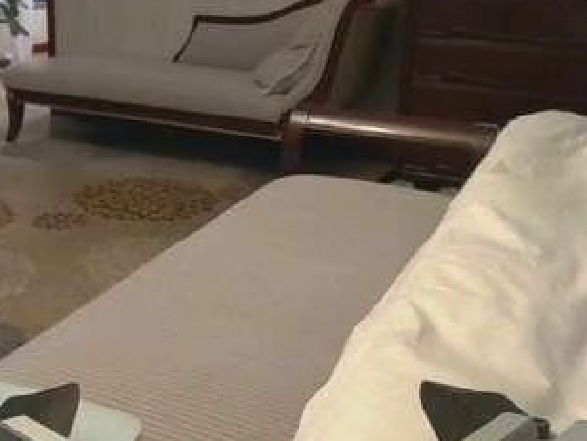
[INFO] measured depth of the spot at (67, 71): 3458 millimeters
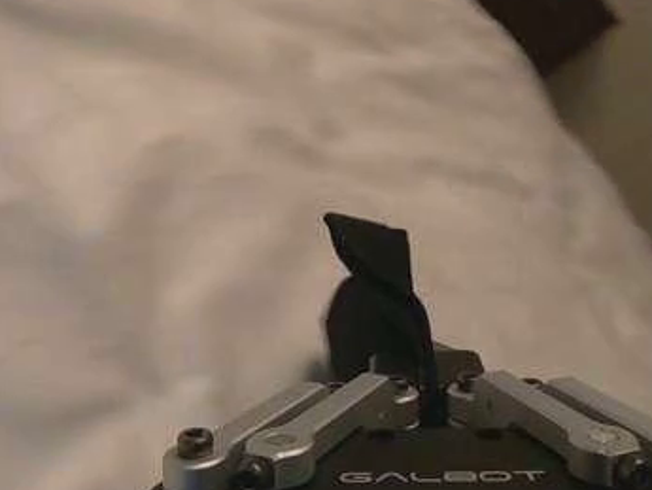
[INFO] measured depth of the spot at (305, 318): 300 millimeters
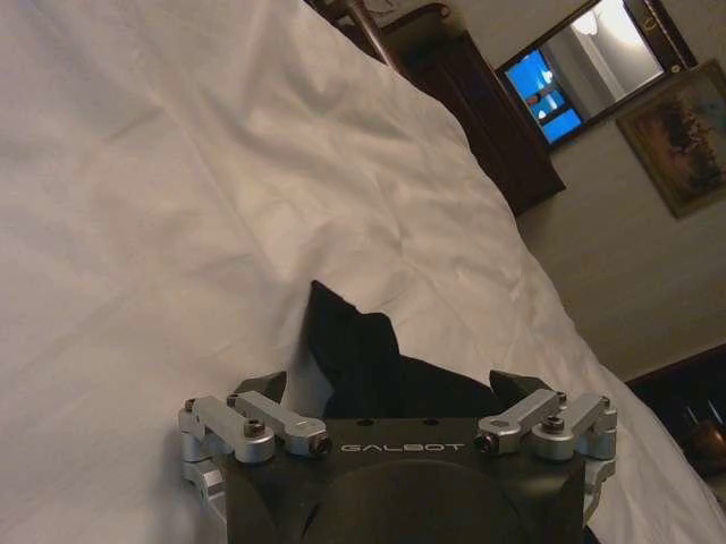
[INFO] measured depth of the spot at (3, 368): 115 millimeters
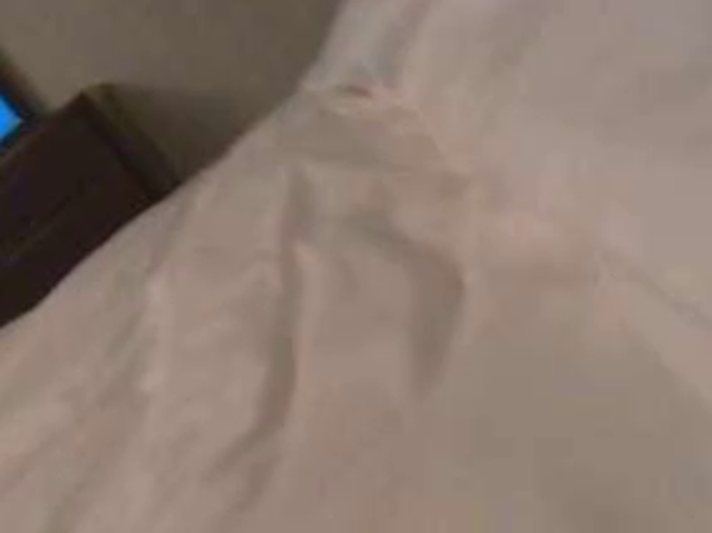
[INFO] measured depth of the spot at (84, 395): 685 millimeters
